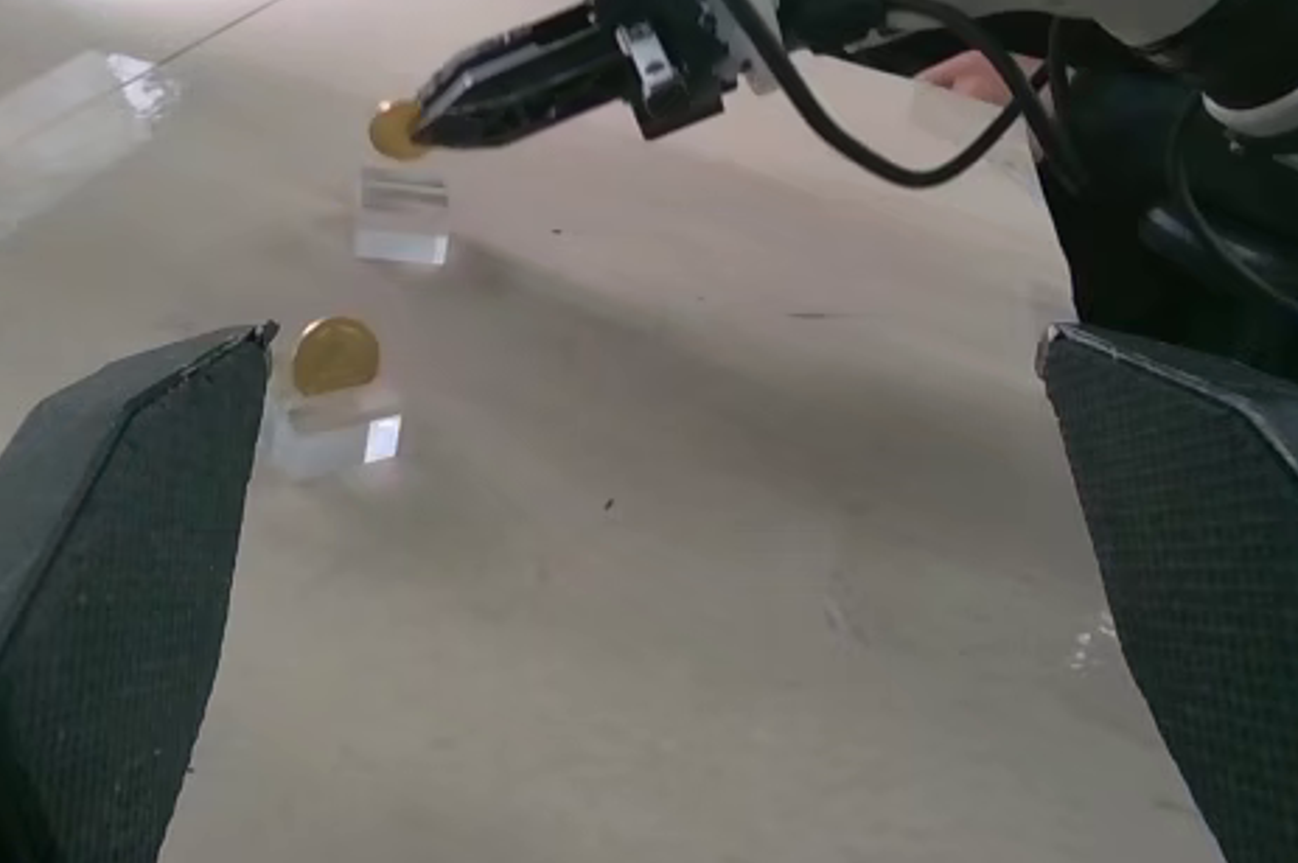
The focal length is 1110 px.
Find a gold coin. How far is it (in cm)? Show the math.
Pixel: (340, 351)
Opposite edges: (293, 363), (381, 345)
Apparent size = √((381 - 293)² + (363 - 345)²) = 90 px
Physical size ≈ 2.2 cm
Depth = focal length × physical size / apparent size = 1110 × 2.2 / 90 = 27.1 cm
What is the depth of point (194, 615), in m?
0.082
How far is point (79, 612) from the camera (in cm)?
6.4
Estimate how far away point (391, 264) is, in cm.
36.1
